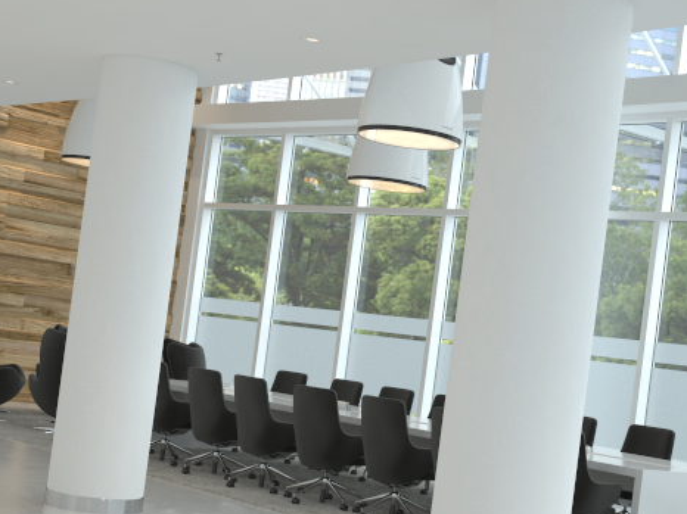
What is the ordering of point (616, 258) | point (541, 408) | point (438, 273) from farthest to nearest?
point (438, 273)
point (616, 258)
point (541, 408)

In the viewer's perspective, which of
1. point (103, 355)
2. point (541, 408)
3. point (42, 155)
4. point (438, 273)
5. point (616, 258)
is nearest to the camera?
point (541, 408)

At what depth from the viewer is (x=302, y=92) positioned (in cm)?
1877

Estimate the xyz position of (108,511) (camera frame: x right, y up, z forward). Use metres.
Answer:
(-1.58, -1.72, 8.80)

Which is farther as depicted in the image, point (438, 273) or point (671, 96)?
point (438, 273)

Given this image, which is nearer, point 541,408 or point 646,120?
point 541,408

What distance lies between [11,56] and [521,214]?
16.6ft

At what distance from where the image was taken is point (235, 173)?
1952cm

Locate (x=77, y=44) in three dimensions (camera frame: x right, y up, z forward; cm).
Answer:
(-177, 141, 891)

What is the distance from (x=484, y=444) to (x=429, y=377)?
10399 mm

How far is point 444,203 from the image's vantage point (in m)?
16.4

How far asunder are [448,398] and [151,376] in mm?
3442

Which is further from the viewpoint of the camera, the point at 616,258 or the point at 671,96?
the point at 616,258

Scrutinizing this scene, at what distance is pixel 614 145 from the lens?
611 centimetres

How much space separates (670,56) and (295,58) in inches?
285

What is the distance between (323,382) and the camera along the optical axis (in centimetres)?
1770

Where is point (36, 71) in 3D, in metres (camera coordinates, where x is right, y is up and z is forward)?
(-2.32, 1.40, 10.11)

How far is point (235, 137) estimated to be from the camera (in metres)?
19.6

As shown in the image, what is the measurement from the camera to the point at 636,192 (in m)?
14.5

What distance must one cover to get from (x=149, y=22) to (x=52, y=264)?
10964 millimetres

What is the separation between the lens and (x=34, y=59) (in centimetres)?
965

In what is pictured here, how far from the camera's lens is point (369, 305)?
17296mm

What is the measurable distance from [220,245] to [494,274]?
45.3 ft
